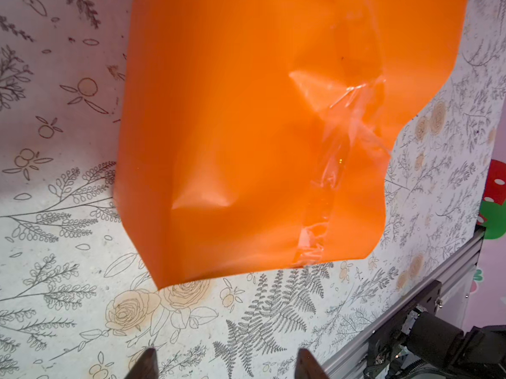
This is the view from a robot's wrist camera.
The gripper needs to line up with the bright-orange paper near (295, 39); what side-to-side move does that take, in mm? Right: 22mm
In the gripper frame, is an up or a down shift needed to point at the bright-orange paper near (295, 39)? Up
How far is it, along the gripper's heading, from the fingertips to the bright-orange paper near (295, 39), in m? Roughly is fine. Roughly 0.04m
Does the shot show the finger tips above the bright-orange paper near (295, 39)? No
